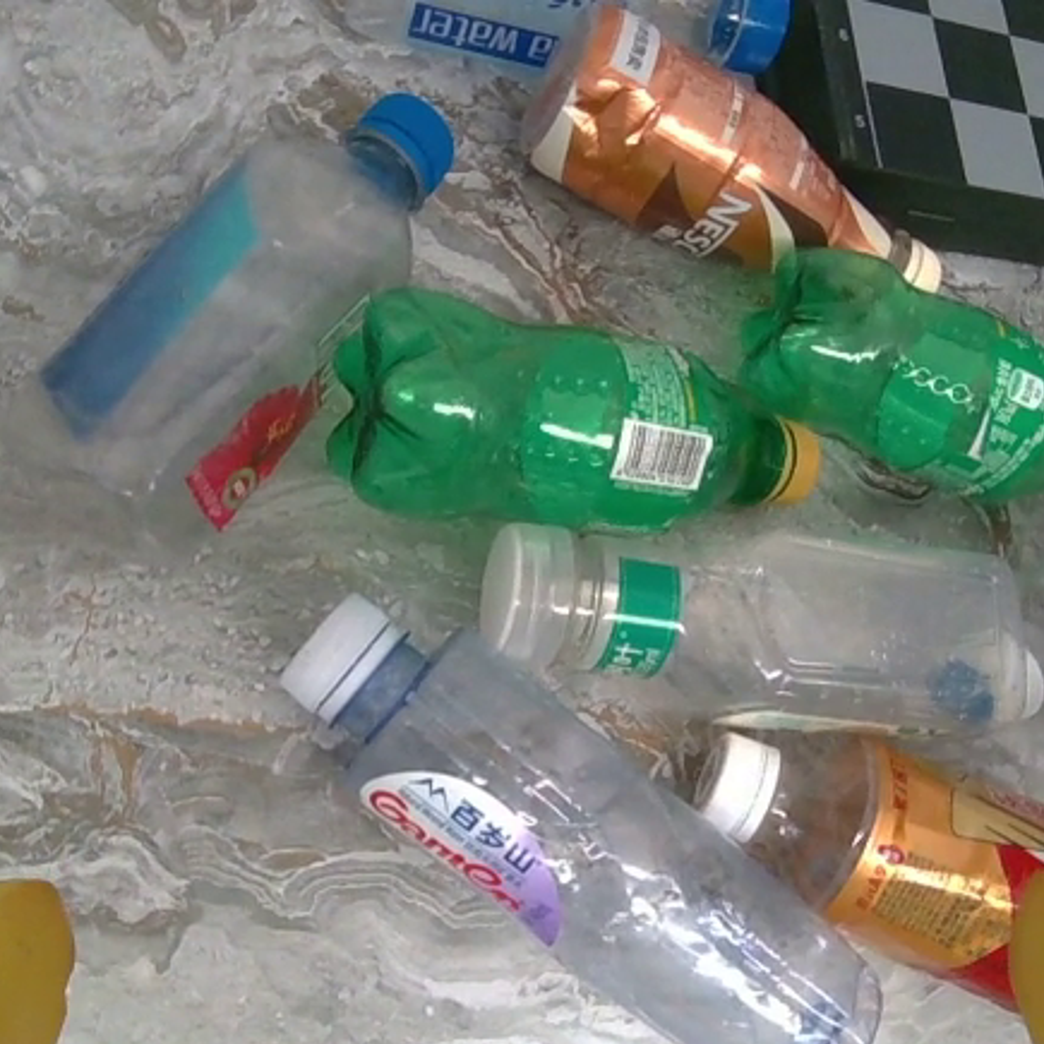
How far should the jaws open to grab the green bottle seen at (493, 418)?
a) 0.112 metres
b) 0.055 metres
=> b)
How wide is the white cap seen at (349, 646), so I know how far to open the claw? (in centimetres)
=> 1.8 centimetres
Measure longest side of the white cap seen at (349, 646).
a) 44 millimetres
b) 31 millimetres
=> b)
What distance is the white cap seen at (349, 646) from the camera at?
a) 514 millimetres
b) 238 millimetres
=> b)
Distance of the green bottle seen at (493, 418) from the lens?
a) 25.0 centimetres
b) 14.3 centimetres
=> a)
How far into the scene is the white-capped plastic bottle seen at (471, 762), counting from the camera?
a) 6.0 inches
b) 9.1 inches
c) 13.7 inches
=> b)
